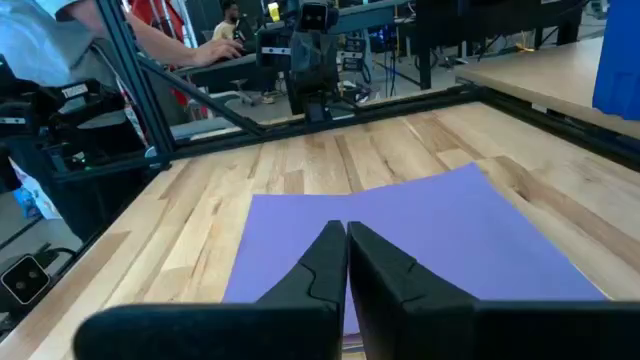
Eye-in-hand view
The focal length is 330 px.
- Of the two, the surface at column 130, row 331 and the surface at column 302, row 263, which is closest to the camera?
A: the surface at column 130, row 331 B: the surface at column 302, row 263
- A
- What is the Euclidean distance between the surface at column 168, row 261 and the surface at column 302, row 263?
A: 38.8 centimeters B: 19.6 centimeters
- A
- How far from the camera would you say the surface at column 396, row 166 is?
A: 49.6 centimeters B: 22.6 centimeters
- A
